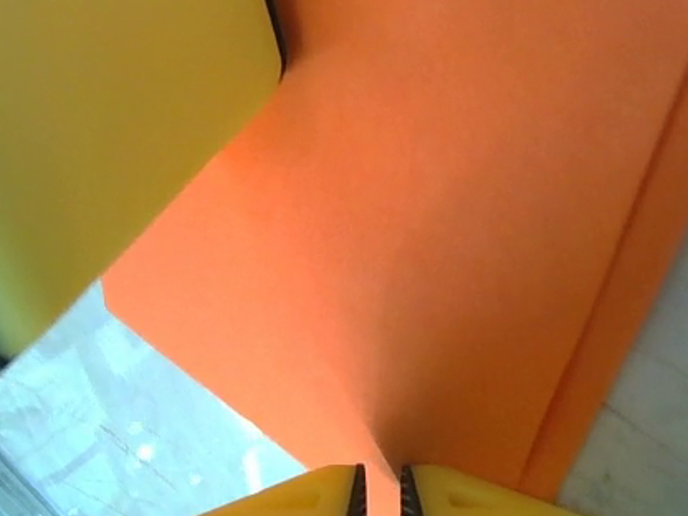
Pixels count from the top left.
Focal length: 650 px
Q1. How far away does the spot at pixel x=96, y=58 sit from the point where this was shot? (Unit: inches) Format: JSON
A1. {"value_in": 2.1}

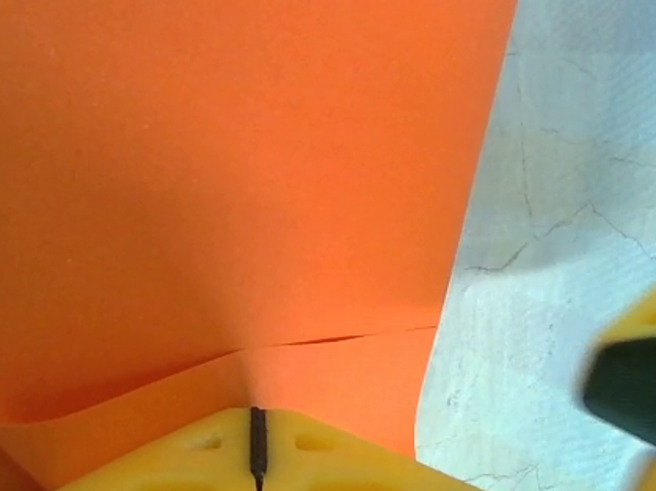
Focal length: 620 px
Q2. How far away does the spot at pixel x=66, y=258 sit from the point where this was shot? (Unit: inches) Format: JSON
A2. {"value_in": 2.6}

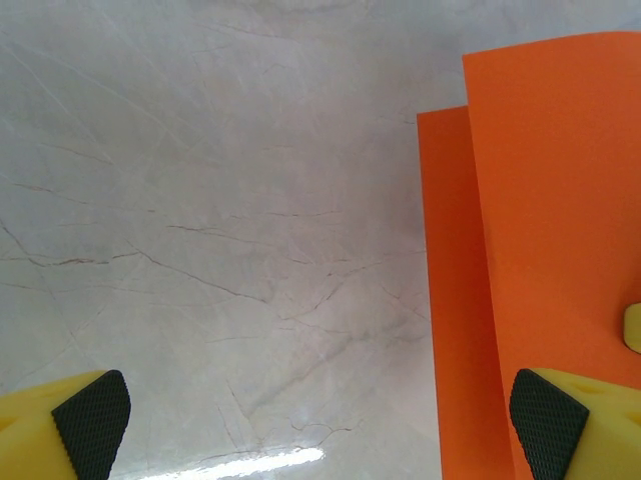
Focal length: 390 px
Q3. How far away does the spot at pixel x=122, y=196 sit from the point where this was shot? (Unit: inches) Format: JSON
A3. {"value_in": 6.1}

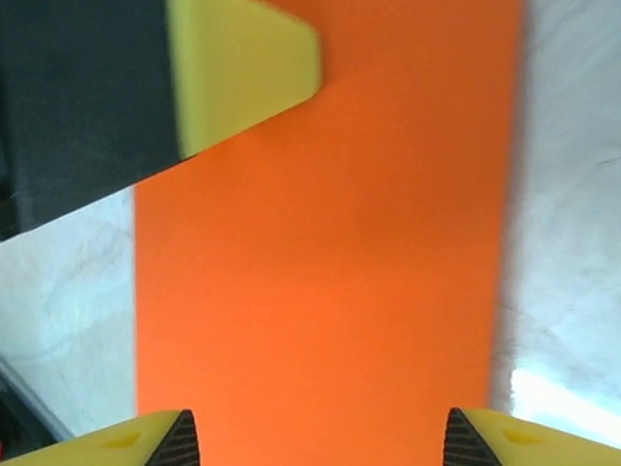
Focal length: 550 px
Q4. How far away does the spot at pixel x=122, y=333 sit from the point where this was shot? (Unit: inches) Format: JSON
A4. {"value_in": 11.8}

